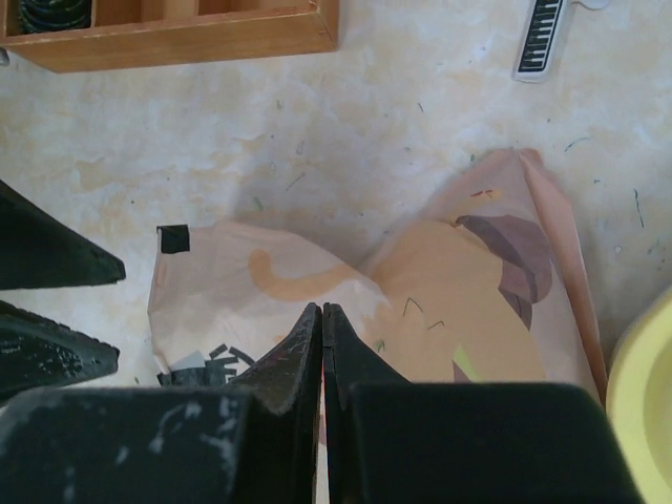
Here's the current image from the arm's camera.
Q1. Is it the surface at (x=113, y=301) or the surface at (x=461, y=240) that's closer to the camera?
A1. The surface at (x=461, y=240).

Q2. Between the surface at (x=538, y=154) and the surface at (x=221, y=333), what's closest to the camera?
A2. The surface at (x=221, y=333).

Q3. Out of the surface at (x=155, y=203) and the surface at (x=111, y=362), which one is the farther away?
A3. The surface at (x=155, y=203).

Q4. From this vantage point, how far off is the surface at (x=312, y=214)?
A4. About 30.3 cm.

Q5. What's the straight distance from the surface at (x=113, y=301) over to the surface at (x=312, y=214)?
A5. About 18.7 cm.

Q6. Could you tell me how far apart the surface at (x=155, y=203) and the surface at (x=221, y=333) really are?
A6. About 18.3 cm.

